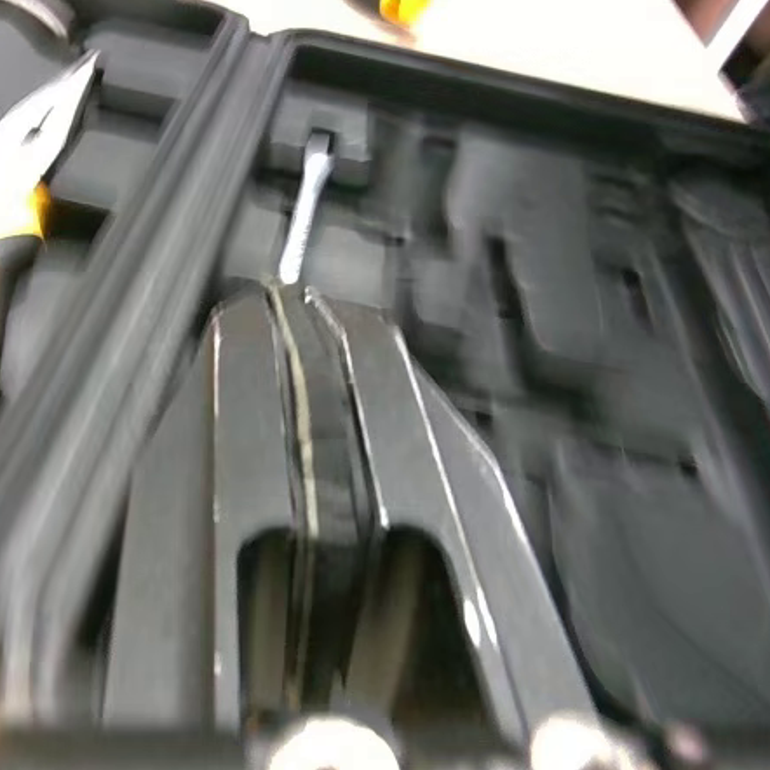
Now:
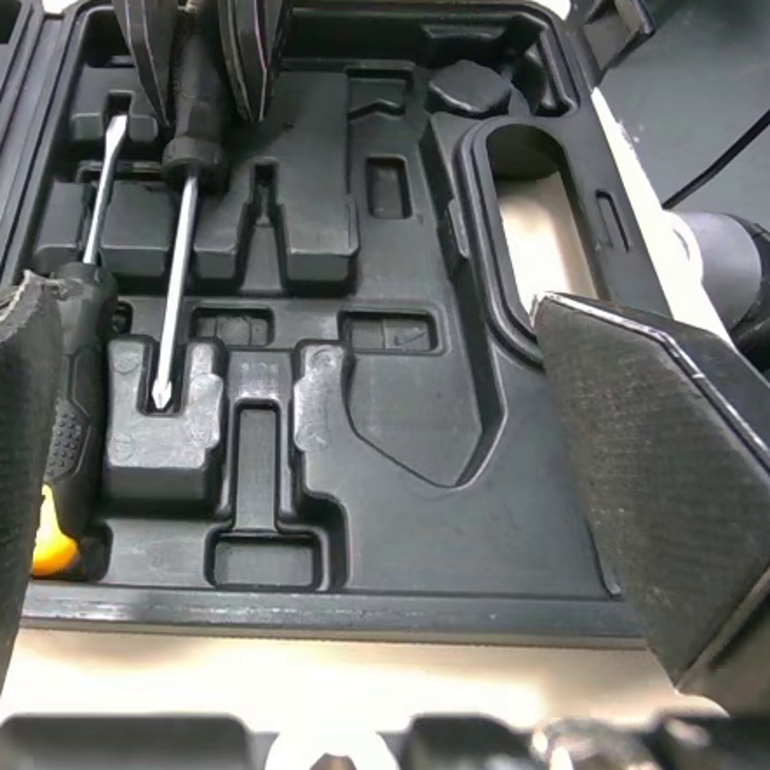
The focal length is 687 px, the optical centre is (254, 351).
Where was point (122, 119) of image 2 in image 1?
[327, 157]
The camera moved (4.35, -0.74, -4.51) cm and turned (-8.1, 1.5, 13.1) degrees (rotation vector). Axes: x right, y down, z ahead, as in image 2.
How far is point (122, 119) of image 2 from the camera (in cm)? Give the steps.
Match in image 1: (327, 157)
Lens distortion: small
Corrected for the turn = (327, 157) rotated by (8.1, -1.5, -13.1) degrees = (253, 38)
Parallax in x = 253 − 122 = 131 px
Pixels from centre = 253 − 254 = -1 px
Depth = (focal length × move right − pixels from centre × move ahead) ÷ parallax = (687 × 4.35 − (-1) × (-4.51)) ÷ 131 = (2988.45 − 4.51) ÷ 131 = 2983.94 ÷ 131 = 22.8 cm
